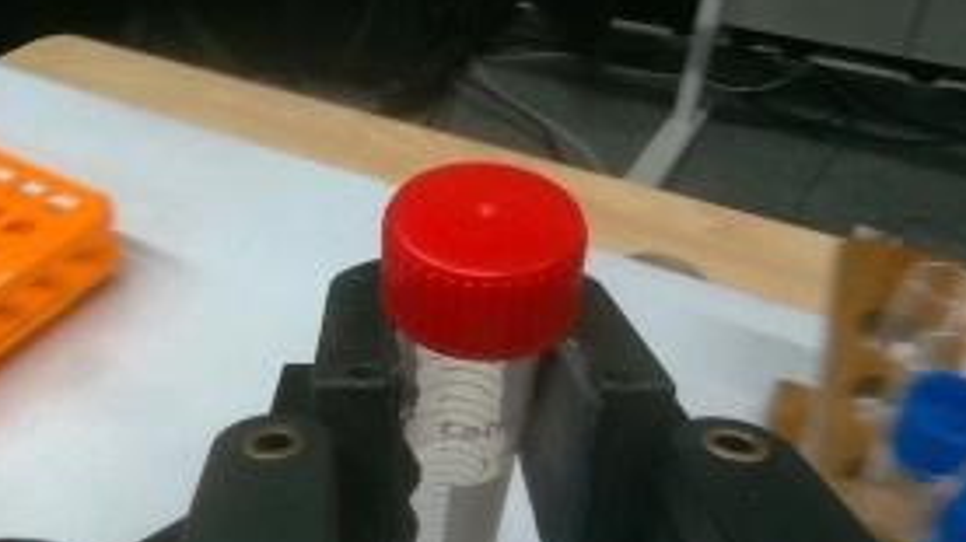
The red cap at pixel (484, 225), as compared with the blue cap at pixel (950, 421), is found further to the left in the image.
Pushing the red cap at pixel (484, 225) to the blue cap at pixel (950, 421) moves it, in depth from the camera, farther
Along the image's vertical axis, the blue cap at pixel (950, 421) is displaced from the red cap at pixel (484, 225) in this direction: down.
